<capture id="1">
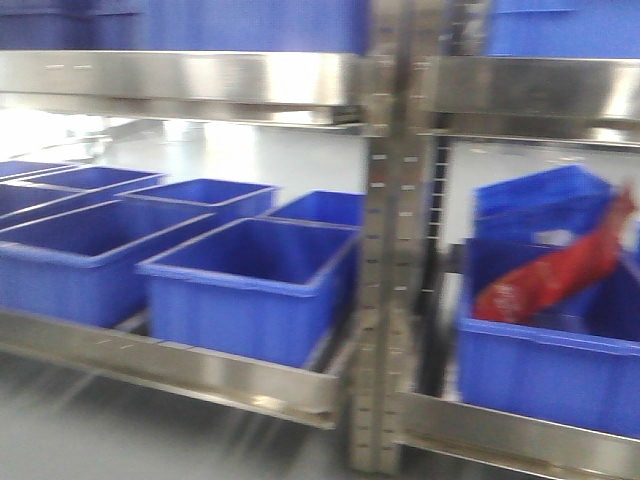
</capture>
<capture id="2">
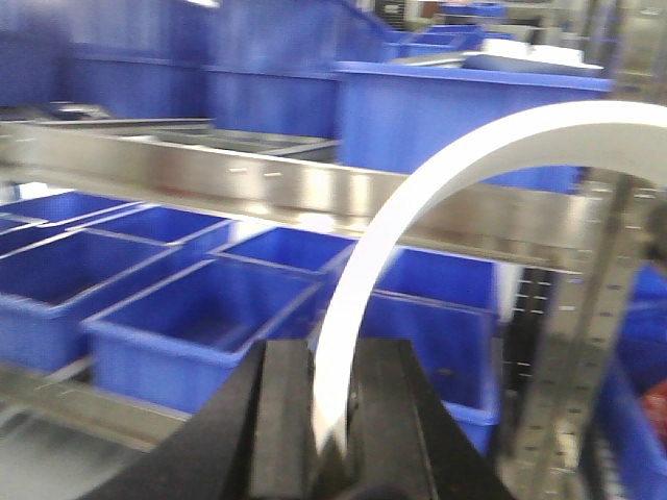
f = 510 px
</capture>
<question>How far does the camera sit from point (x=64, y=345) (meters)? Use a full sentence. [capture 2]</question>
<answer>The distance from the camera to point (x=64, y=345) is 1.038 metres.</answer>
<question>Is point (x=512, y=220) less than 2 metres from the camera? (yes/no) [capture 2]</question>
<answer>Yes</answer>
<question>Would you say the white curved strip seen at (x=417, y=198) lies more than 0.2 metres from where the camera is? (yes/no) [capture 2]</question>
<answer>No</answer>
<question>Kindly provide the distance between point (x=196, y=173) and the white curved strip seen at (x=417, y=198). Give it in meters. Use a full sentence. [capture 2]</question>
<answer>The 3D distance between point (x=196, y=173) and the white curved strip seen at (x=417, y=198) comes to 0.747 metres.</answer>
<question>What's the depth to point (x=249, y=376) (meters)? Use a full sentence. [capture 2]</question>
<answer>Seen from the camera, point (x=249, y=376) lies at a depth of 0.098 metres.</answer>
